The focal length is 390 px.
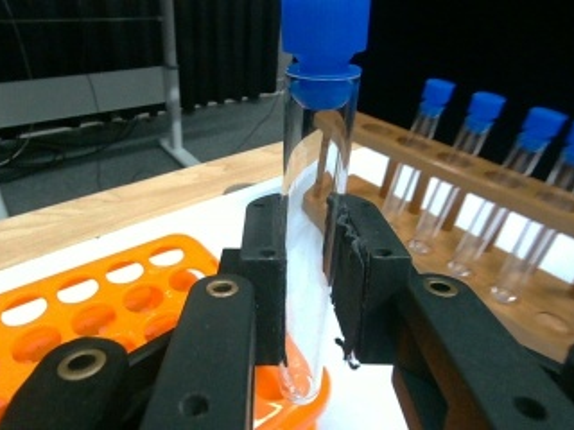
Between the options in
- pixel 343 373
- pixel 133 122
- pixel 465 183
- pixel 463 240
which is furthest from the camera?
pixel 133 122

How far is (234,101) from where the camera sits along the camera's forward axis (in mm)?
2451

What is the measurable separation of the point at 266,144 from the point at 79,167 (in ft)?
2.868

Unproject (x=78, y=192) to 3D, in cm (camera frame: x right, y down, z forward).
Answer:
(-80.7, -8.6, 146.8)

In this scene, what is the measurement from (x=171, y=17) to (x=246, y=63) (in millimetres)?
950

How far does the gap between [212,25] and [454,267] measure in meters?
2.188

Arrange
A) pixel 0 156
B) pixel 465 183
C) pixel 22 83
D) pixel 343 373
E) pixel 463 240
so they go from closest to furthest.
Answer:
1. pixel 343 373
2. pixel 465 183
3. pixel 463 240
4. pixel 22 83
5. pixel 0 156

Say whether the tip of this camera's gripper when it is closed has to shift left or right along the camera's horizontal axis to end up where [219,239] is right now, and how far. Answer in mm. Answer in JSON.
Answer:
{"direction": "left", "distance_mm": 56}

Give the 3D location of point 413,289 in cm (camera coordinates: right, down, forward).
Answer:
(2.3, 1.4, 7.3)

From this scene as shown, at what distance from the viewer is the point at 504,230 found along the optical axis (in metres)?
0.342

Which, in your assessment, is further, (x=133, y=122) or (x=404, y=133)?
(x=133, y=122)

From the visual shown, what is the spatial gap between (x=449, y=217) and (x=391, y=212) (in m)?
0.043

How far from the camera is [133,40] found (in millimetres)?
1804

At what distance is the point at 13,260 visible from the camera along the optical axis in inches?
11.09

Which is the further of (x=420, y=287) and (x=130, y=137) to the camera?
(x=130, y=137)

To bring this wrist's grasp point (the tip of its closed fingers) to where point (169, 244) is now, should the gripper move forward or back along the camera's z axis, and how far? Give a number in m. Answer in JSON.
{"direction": "forward", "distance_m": 0.095}

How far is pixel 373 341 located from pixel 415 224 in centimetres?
24.3

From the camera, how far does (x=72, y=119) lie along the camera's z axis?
1.867 meters

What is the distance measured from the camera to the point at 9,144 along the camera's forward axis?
1688 millimetres

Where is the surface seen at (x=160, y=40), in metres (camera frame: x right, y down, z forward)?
(-0.630, -0.870, 1.907)

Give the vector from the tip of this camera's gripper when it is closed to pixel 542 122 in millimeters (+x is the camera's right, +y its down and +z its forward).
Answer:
(129, -56, 95)

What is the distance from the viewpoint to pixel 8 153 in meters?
1.625

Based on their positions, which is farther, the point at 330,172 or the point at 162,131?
the point at 162,131

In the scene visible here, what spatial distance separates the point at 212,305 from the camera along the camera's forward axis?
6.6 centimetres

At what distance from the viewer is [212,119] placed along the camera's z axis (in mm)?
2213

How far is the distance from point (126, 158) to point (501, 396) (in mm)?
1863

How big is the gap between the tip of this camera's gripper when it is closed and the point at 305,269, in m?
0.031
